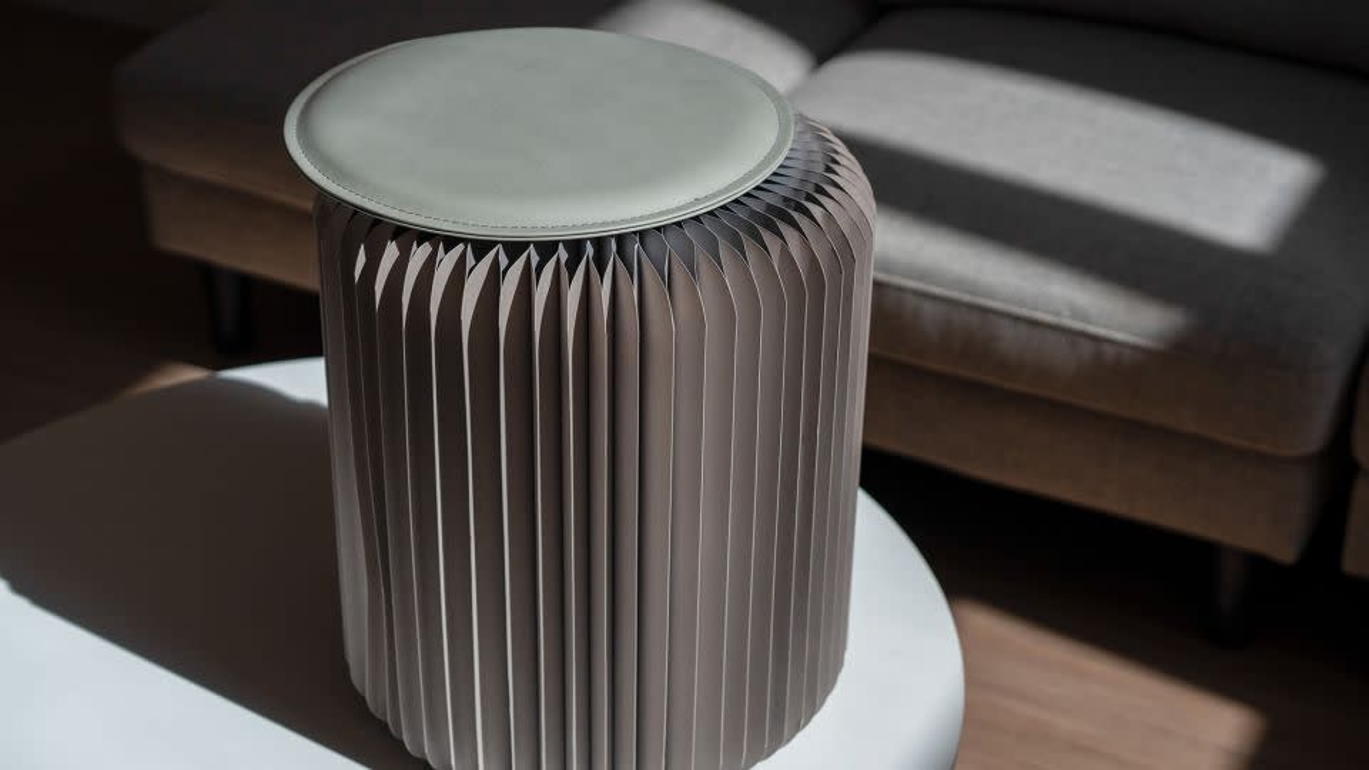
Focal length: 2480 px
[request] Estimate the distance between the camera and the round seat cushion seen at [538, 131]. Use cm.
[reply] Roughly 137cm.
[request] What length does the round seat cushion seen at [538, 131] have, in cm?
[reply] Roughly 28cm.
